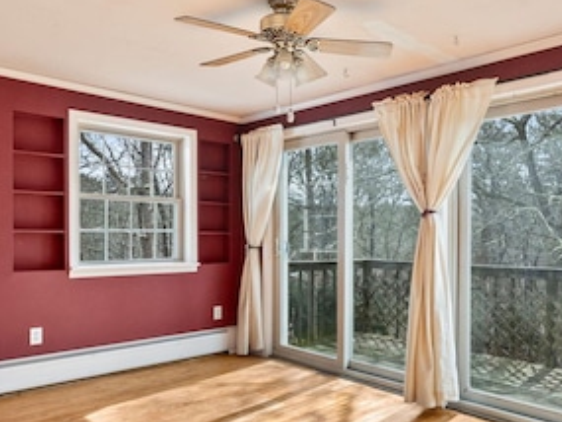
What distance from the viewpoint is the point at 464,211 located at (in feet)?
11.3

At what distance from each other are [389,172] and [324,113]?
83 cm

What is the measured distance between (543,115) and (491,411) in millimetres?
1945

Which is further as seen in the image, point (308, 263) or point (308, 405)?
point (308, 263)

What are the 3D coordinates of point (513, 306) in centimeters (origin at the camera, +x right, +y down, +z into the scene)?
(157, 64, 322)

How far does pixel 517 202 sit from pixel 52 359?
3.70m

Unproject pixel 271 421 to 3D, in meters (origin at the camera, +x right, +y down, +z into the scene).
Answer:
(-0.05, 1.36, 3.22)

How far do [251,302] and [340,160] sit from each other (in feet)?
5.46

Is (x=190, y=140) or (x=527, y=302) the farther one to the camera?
(x=190, y=140)

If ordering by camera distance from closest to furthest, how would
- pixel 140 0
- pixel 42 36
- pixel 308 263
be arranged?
1. pixel 140 0
2. pixel 42 36
3. pixel 308 263

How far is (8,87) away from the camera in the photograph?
4.10 m

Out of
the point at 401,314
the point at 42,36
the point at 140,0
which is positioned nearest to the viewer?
the point at 140,0

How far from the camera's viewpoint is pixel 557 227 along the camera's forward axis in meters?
3.00

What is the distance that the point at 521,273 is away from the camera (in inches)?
125

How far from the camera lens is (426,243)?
3.43m

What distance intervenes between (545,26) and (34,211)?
3.95 m

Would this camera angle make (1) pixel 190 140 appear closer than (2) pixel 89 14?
No

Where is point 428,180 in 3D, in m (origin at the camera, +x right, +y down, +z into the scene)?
(1.04, -0.20, 3.43)

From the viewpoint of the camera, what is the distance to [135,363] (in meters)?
4.56

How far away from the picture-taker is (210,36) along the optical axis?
315 cm

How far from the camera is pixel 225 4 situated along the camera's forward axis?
2700 mm

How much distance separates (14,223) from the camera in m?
4.24

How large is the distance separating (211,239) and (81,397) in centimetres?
198
